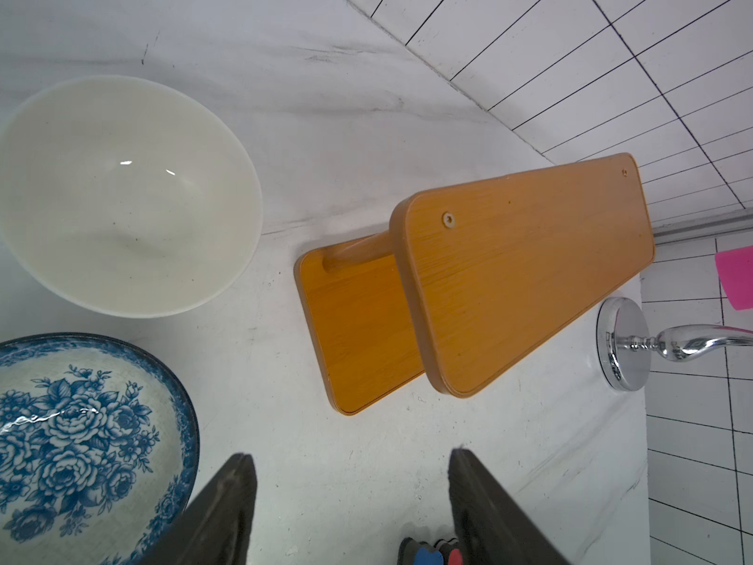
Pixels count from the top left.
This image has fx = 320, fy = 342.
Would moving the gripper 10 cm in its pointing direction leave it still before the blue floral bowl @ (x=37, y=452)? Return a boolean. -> false
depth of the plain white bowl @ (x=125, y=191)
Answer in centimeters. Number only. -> 20.9
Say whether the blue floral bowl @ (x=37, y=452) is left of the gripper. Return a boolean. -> true
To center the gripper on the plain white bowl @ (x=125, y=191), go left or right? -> left
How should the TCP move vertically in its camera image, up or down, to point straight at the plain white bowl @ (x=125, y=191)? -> up
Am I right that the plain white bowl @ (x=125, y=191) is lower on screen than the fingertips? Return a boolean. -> false
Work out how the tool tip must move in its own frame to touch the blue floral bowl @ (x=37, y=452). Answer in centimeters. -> 16.5 left, 6.4 down and 5.2 forward
